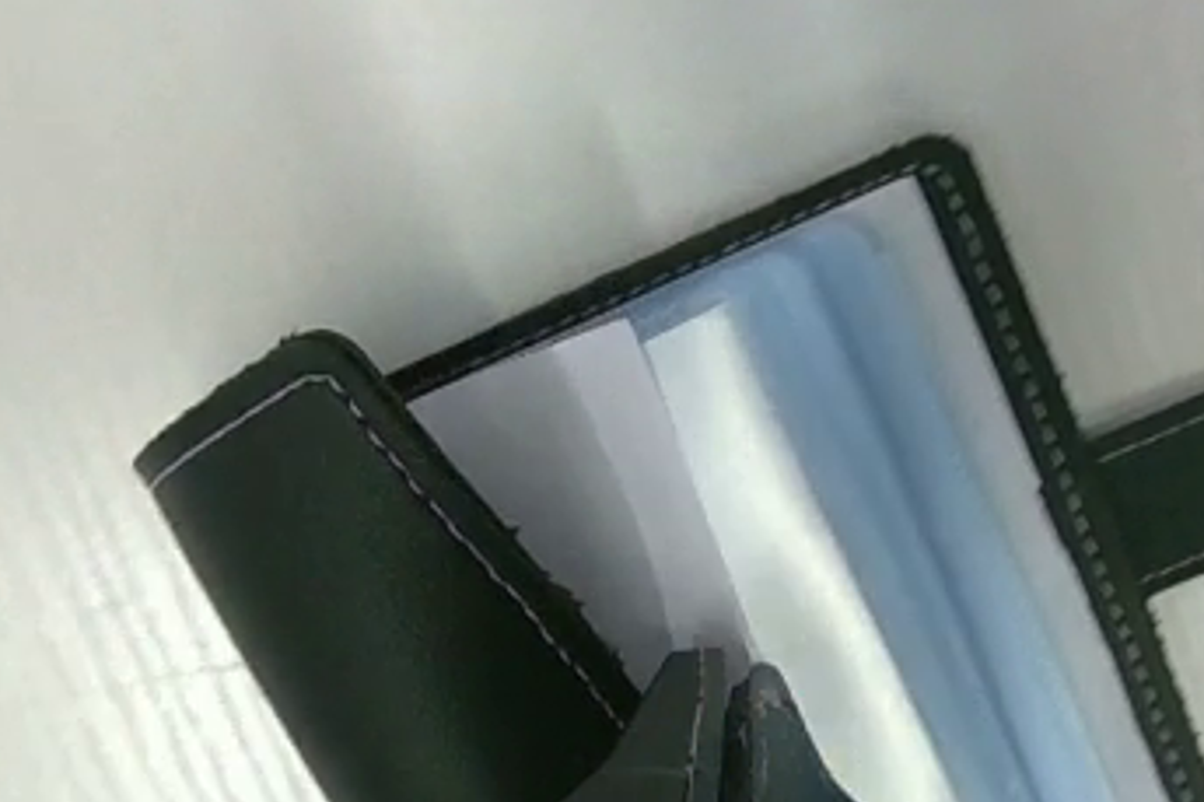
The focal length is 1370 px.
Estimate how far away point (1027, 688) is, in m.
0.159
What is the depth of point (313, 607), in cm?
14.8
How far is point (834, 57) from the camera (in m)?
0.160
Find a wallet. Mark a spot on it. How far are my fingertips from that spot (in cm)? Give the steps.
Where the fingertips would meet: pixel (719, 700), depth ≈ 14.9 cm
Wallet: pixel (789, 443), depth ≈ 14.3 cm
Forward = object depth - fingertip depth = 14.3 - 14.9 = -0.6 cm
Right of the fingertips ≈ 0.7 cm
Down from the fingertips ≈ -2.8 cm
Distance = √(forward² + right² + down²) = √((-0.6)² + 0.7² + (-2.8)²) = 2.9 cm
